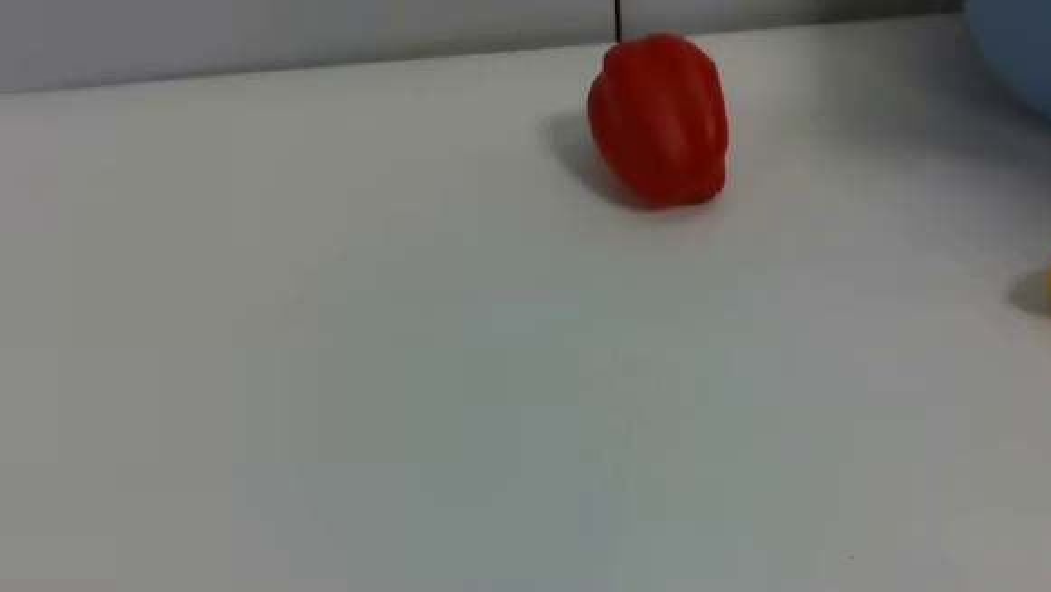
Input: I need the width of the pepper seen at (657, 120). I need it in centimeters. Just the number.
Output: 6.8
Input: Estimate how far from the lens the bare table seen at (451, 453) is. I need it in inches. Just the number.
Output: 18.1
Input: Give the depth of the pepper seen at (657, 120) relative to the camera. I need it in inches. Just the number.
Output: 20.9
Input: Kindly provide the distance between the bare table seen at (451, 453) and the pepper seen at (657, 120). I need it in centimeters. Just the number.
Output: 19.7
